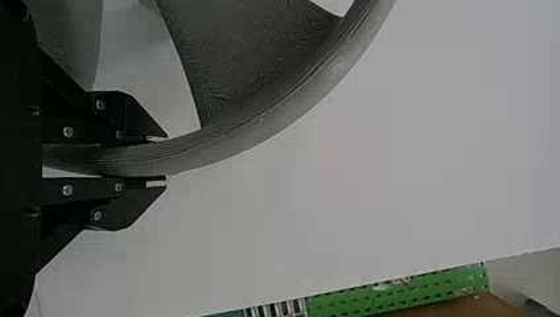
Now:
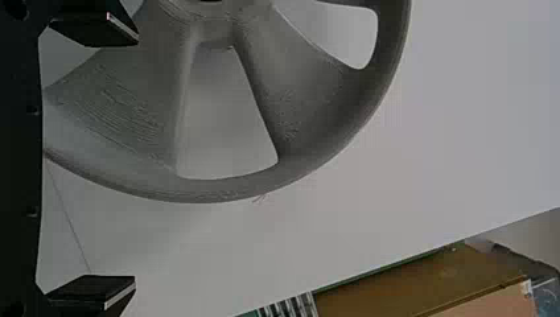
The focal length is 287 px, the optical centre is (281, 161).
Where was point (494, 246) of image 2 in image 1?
[527, 301]
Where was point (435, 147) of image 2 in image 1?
[420, 152]
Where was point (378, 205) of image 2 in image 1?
[348, 213]
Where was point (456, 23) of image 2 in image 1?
[451, 13]
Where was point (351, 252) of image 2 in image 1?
[313, 266]
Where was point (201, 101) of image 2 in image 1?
[160, 78]
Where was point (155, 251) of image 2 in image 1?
[93, 235]
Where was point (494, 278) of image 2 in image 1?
out of view
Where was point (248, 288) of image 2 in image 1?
[190, 291]
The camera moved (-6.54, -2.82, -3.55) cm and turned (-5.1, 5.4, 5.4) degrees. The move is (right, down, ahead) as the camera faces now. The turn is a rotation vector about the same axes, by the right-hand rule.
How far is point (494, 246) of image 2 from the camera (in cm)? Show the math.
Match in image 1: (527, 301)
Lens distortion: small
With the camera's turn undone = (527, 301) rotated by (5.1, -5.4, -5.4) degrees = (486, 242)
Shift in x = 486 - 494 = -8 px, too small to triangulate
Depth by eye: about 144.2 cm
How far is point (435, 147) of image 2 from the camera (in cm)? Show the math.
Match in image 1: (420, 152)
Lens distortion: small
With the camera's turn undone = (420, 152) rotated by (5.1, -5.4, -5.4) degrees = (386, 116)
Shift in x = 386 - 435 = -49 px
Pixels from centre = 386 - 281 = 105 px
Depth = (focal length * move right - pixels from centre * move ahead) / shift = (287 * (-6.54) - 105 * (-3.55)) / (-49) = (-1876.98 - (-372.75)) / (-49) = -1504.23 / (-49) = 30.7 cm
